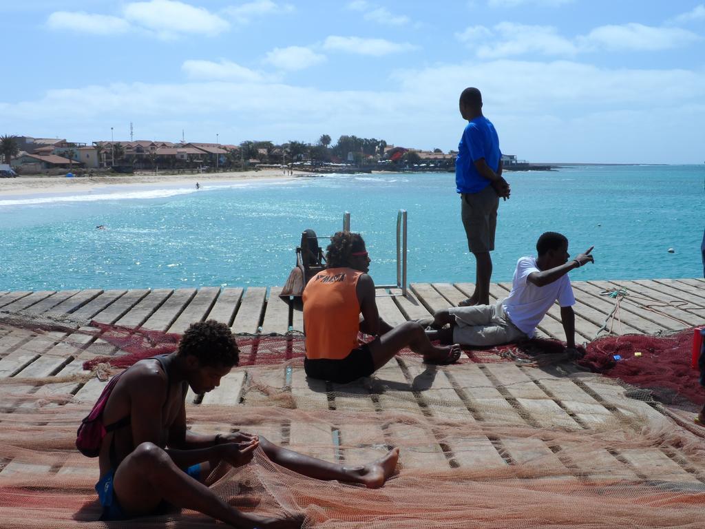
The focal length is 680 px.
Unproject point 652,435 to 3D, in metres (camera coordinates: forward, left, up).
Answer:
(3.63, -1.59, -0.91)

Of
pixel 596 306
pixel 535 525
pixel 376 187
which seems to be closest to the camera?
pixel 535 525

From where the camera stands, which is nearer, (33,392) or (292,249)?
(33,392)

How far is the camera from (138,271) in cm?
1911

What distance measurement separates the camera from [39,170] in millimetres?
76125

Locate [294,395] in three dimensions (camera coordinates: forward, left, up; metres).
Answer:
(4.43, 0.38, -0.85)

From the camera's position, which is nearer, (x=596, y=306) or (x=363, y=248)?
(x=363, y=248)

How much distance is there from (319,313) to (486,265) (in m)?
2.58

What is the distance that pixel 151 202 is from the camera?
46.2 meters

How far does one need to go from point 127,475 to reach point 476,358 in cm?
329

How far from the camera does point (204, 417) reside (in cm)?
388

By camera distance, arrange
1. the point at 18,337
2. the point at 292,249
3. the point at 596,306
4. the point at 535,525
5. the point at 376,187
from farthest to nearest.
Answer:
the point at 376,187
the point at 292,249
the point at 596,306
the point at 18,337
the point at 535,525

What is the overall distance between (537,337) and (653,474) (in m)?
2.62

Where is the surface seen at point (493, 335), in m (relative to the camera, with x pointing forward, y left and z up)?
(5.56, -1.15, -0.57)

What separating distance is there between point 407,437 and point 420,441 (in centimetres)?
9

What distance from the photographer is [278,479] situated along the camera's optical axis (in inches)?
114

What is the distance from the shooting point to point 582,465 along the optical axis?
3.33m

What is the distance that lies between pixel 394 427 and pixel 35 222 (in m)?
32.0

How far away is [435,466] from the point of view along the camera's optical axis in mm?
3389

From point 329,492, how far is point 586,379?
2.52 m

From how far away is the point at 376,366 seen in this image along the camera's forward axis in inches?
185

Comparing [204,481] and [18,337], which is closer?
[204,481]

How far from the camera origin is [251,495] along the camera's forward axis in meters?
2.80
